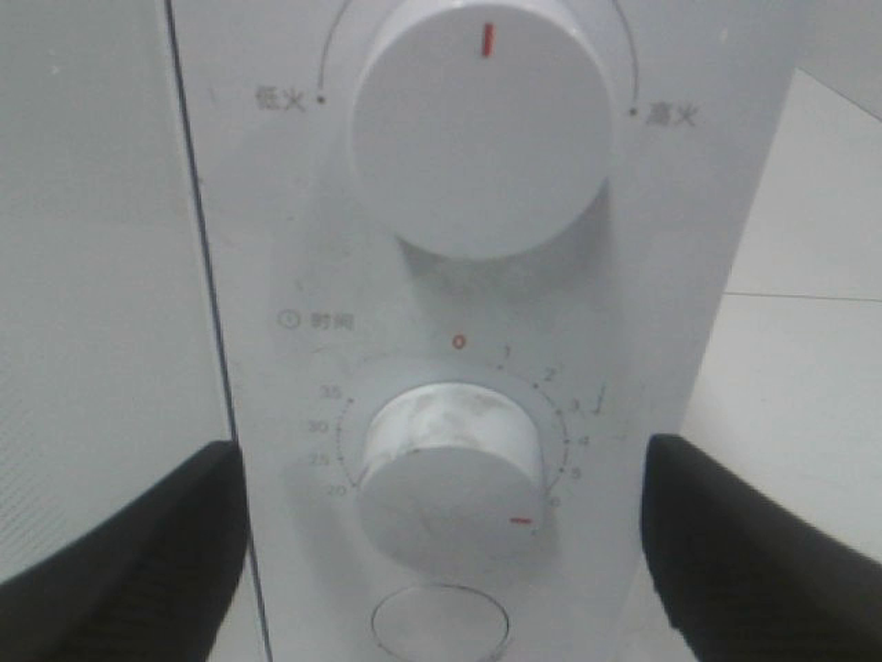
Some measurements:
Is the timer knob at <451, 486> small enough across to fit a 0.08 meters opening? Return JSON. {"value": true}
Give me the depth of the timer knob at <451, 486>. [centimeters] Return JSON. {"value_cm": 12.6}
